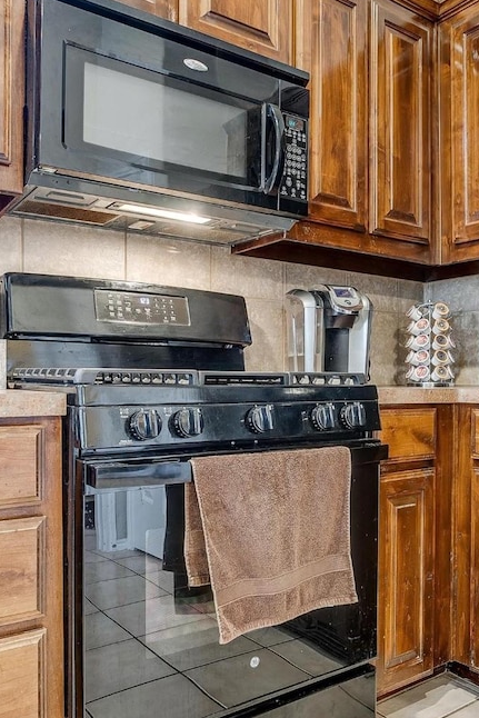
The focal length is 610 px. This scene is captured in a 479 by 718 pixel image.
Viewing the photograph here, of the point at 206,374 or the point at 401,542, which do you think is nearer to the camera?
the point at 206,374

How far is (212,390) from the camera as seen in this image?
130 cm

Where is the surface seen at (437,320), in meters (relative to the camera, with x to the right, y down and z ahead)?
(0.72, -0.14, 2.26)

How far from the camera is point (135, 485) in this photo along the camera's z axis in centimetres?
118

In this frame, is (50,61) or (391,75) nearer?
(50,61)

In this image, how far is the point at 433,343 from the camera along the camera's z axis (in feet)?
7.41

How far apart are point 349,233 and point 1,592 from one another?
1508 millimetres

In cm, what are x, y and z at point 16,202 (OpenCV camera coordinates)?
(-57, -40, 155)

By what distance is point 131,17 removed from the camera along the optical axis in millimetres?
1530

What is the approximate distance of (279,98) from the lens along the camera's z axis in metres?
1.79

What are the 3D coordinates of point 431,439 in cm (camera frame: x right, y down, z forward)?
(60, 25, 191)

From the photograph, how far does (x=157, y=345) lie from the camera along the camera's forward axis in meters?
1.81

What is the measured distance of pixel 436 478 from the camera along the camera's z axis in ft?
6.32

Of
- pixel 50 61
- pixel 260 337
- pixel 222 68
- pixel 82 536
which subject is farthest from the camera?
pixel 260 337

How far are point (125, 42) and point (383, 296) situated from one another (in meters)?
1.43

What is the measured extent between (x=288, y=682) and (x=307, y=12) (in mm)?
1903

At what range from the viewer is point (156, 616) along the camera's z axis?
4.00 ft

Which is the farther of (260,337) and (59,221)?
(260,337)

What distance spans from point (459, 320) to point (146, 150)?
1526 millimetres

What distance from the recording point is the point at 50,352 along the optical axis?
1631 millimetres

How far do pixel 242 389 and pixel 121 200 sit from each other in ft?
2.05

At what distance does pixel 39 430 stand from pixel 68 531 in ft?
0.69

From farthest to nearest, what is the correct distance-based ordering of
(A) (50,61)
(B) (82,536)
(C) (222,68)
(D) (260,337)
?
1. (D) (260,337)
2. (C) (222,68)
3. (A) (50,61)
4. (B) (82,536)
